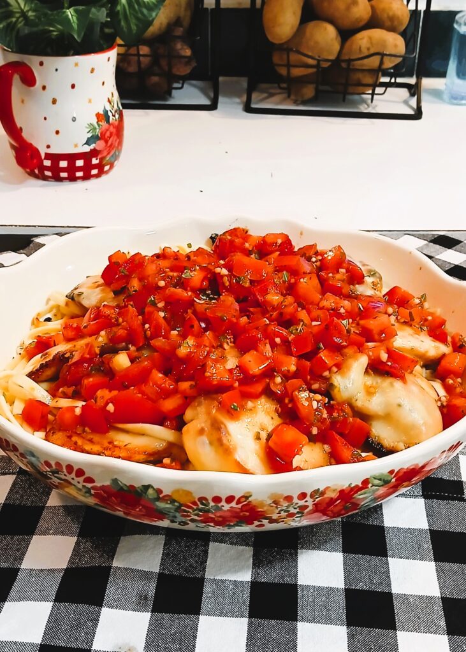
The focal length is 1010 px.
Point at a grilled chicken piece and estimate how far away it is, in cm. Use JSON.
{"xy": [116, 444], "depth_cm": 54.8}
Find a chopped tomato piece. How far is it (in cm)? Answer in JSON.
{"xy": [133, 409], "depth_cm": 54.9}
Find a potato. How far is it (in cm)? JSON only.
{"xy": [309, 45], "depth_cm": 121.7}
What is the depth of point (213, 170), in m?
1.16
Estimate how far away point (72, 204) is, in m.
1.03
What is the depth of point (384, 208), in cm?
104.1
